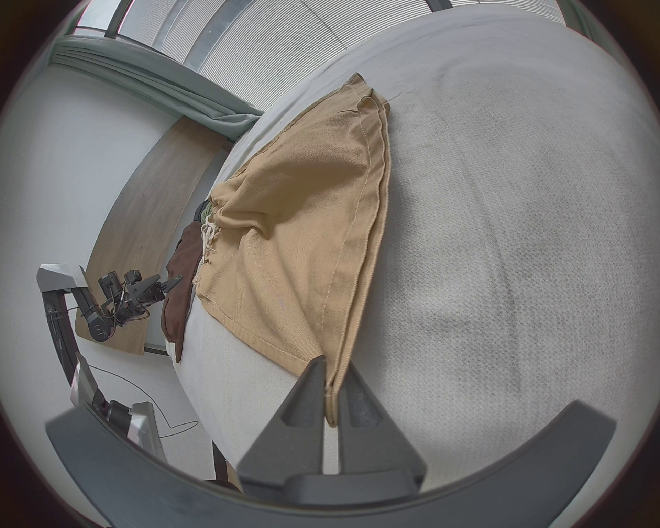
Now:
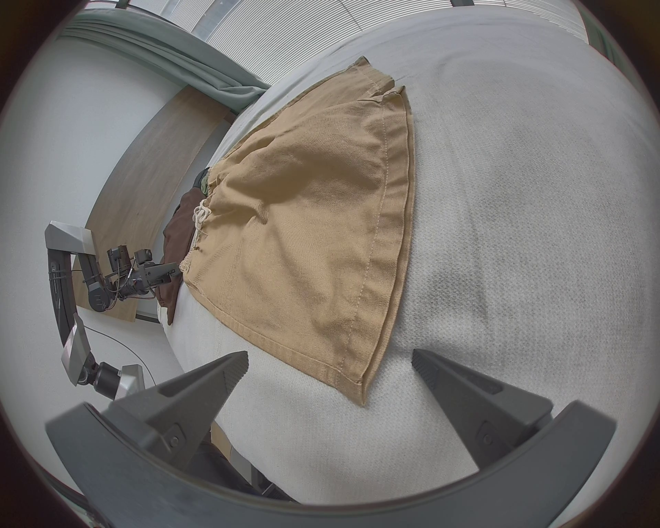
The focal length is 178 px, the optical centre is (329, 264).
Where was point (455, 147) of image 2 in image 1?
[475, 177]
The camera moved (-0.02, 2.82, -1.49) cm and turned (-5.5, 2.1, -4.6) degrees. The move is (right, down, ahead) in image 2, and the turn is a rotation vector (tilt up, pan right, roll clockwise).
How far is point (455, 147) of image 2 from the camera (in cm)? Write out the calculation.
In image 1: (475, 177)
Lens distortion: too large to triangulate
Depth ≈ 9.1 cm
